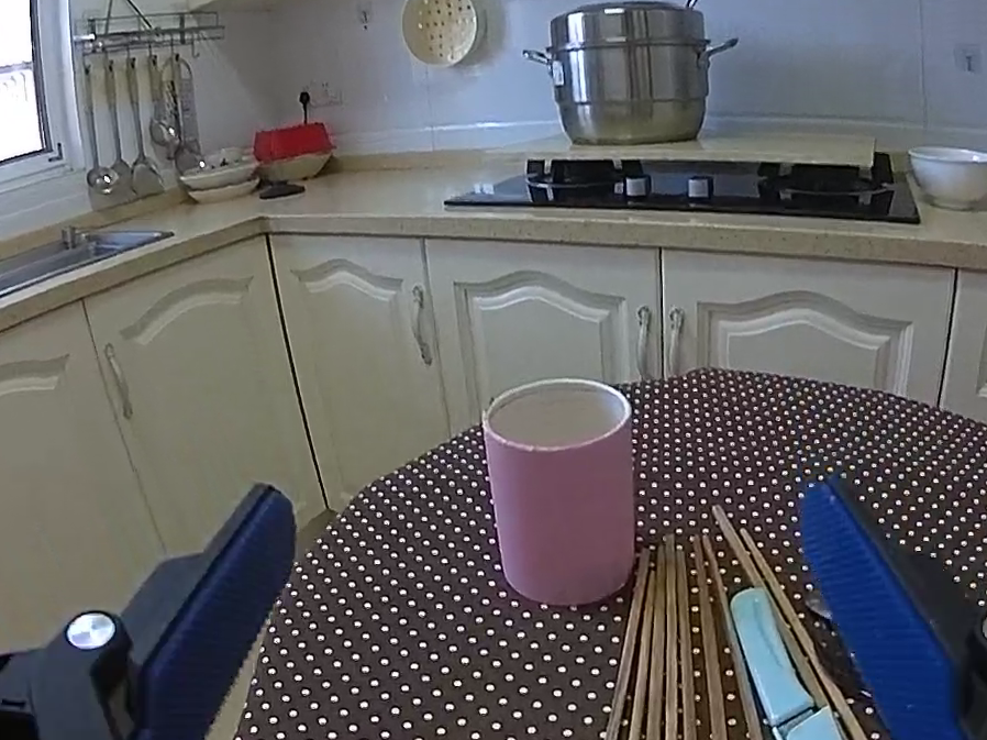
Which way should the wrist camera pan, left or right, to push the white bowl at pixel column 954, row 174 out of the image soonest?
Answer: left
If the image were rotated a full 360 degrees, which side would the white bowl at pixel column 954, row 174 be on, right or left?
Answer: right
